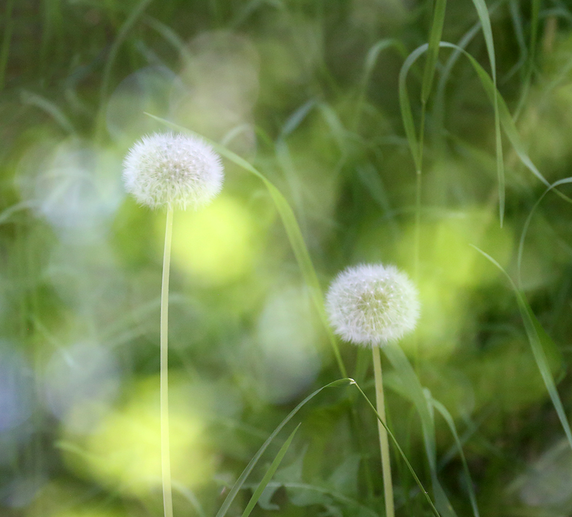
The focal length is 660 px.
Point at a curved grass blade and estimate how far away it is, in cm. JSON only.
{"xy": [289, 231], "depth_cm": 28.7}
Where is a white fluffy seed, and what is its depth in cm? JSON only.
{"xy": [173, 171], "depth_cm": 26.7}
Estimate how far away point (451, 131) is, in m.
0.372
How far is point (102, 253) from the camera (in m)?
0.356
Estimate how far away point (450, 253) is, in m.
0.350
